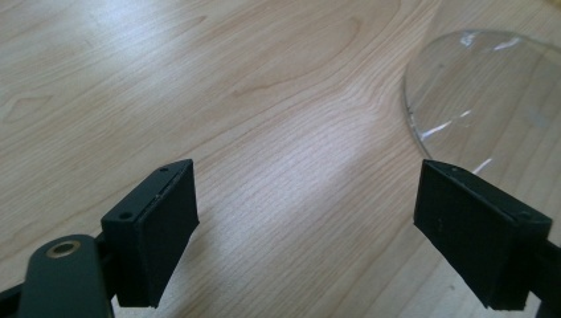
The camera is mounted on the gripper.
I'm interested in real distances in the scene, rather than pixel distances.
Now find how far point 109,16 is from point 220,183.
12.4 centimetres
Estimate depth: point 220,183.
12.3 centimetres
I want to know how far point 261,77 is from point 324,243.
9.0 centimetres
Work out how far point 109,16 is from the camera's viewpoint.
16.4 centimetres
